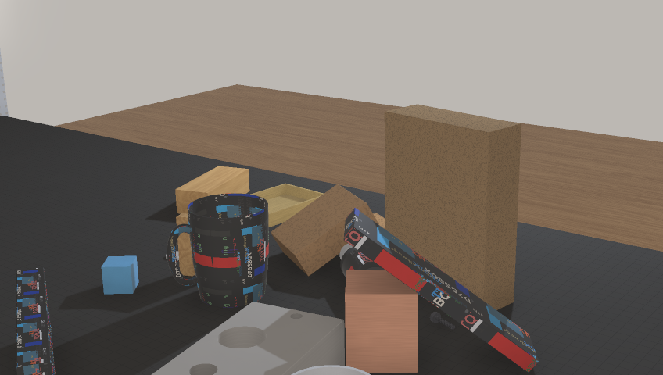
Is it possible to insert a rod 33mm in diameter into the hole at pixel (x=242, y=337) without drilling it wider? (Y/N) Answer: Y.
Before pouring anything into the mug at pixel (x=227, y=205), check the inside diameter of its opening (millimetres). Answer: 90
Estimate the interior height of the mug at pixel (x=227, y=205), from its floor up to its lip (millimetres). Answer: 105
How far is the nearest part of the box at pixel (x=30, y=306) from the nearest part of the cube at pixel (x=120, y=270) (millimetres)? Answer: 113
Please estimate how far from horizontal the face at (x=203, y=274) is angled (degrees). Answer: 84
